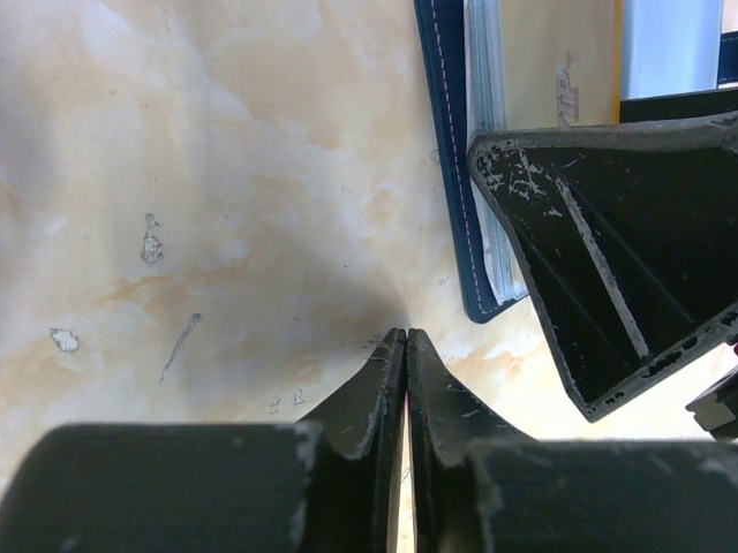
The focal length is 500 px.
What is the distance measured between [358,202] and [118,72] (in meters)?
0.060

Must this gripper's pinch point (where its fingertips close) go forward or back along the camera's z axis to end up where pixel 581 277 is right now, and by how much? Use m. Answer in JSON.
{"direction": "back", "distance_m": 0.035}

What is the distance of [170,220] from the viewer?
0.352ft

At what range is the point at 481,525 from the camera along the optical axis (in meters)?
0.031

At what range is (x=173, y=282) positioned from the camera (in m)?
0.111

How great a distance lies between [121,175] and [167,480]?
0.083 m

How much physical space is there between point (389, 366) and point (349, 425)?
0.033 metres

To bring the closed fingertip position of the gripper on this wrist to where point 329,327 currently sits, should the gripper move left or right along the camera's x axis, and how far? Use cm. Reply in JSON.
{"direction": "left", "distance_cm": 2.1}

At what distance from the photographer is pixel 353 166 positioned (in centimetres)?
12.8

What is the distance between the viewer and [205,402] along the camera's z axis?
0.123 metres

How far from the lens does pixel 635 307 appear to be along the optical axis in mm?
98

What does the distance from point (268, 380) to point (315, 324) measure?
0.019 metres

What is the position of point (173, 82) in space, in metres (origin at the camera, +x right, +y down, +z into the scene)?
(-0.038, -0.038, 0.100)

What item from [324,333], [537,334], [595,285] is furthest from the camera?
[537,334]

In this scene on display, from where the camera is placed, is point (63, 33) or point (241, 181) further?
point (241, 181)

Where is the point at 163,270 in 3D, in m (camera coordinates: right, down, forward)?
(-0.044, -0.001, 0.109)

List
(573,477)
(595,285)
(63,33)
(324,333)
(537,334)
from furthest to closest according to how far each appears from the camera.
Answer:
(537,334) → (324,333) → (595,285) → (63,33) → (573,477)

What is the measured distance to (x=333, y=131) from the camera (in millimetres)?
122

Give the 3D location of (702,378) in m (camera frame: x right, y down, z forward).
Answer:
(0.220, 0.067, 0.312)

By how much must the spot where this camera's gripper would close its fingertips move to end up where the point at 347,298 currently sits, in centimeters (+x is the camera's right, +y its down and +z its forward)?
(-1.6, -1.3, -1.1)

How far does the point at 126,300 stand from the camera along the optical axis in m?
0.107

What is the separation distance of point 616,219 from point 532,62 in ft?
0.210

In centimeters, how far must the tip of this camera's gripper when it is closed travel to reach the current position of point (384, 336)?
0.6

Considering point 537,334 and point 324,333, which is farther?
point 537,334

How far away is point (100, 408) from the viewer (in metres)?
0.110

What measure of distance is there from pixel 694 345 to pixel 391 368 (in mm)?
59
